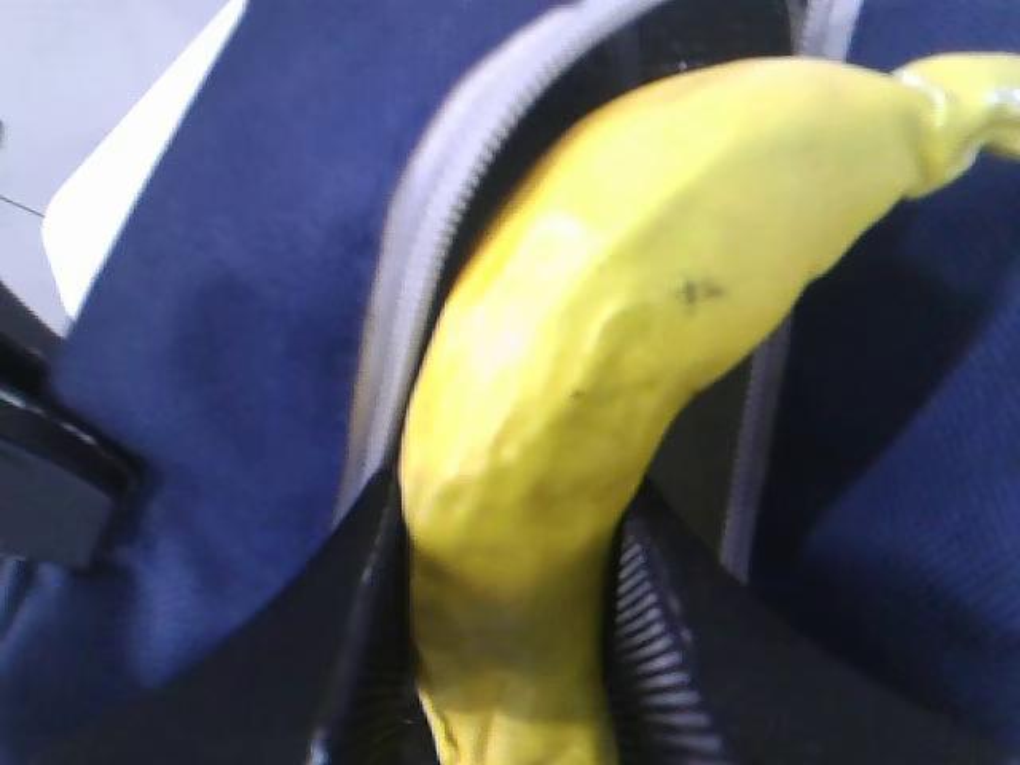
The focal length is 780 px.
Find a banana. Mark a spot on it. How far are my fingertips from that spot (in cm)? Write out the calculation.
Where the fingertips would meet: at (506, 516), depth: about 12.1 cm
Banana: at (660, 239), depth: about 7.5 cm
Forward = object depth - fingertip depth = 7.5 - 12.1 = -4.6 cm
Right of the fingertips: about 1.5 cm
Down from the fingertips: about -3.6 cm
Total distance = sqrt(forward^2 + right^2 + down^2) = sqrt((-4.6)^2 + 1.5^2 + (-3.6)^2) = 6.0 cm
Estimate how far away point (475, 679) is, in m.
0.089
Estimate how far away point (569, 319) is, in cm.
7.5
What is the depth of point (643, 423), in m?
0.082
